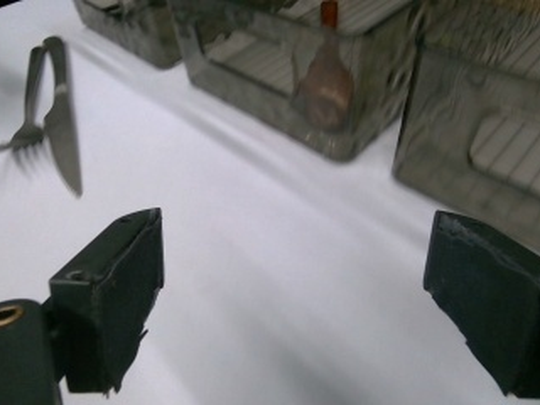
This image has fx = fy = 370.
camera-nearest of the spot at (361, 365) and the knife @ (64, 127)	spot at (361, 365)
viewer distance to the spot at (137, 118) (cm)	26
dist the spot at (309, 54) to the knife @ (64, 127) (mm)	189
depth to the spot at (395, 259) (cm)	17
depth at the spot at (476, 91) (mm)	142
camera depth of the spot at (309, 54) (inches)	7
